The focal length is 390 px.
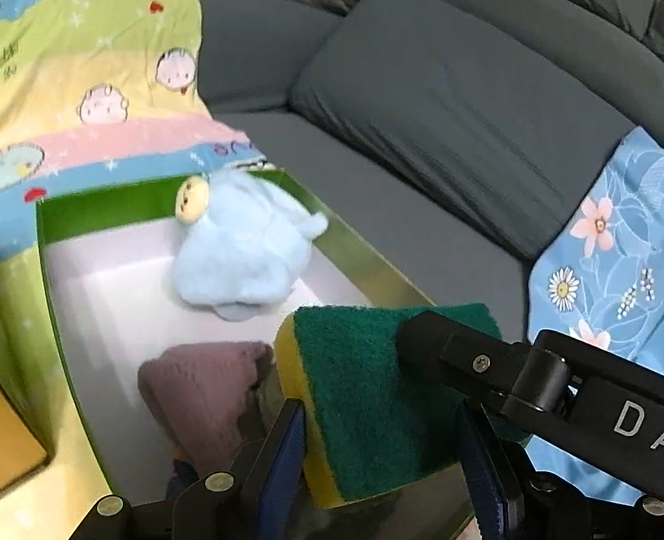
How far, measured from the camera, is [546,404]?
2.19 inches

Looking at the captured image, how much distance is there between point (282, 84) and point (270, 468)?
759 mm

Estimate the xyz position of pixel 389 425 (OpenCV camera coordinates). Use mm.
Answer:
(16, 46, 108)

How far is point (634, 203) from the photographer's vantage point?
451mm

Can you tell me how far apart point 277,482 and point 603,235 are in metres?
0.576

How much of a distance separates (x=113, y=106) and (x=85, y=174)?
18.2cm

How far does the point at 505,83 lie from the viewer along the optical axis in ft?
1.780

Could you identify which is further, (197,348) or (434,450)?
(197,348)

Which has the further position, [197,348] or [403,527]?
[403,527]

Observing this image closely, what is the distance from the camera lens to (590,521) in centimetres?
4.8

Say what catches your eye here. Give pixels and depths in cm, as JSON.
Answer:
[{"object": "blue plush", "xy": [245, 261], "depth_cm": 23.4}, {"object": "sponge", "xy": [383, 400], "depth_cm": 11.2}, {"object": "mauve cloth", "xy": [207, 400], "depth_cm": 13.4}, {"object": "green box", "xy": [75, 211], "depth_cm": 21.0}]

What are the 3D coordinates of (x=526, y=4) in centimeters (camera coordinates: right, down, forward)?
(36.4, -55.5, 58.1)

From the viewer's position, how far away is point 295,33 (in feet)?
2.252

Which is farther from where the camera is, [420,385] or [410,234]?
[410,234]

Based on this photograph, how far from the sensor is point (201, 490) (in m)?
0.070

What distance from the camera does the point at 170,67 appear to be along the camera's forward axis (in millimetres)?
501

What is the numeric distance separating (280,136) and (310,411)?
56.6cm

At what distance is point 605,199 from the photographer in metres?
0.461
